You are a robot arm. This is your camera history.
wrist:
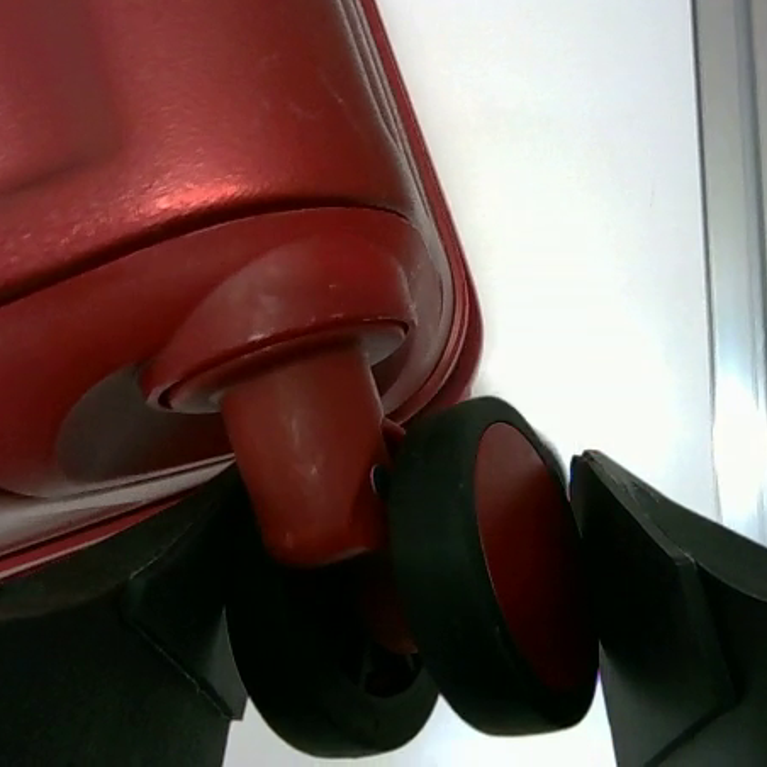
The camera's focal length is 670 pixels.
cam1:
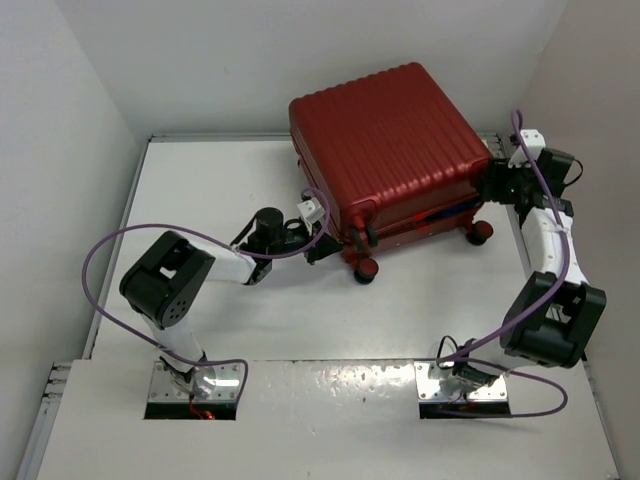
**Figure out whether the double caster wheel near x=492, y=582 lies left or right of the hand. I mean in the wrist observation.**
right

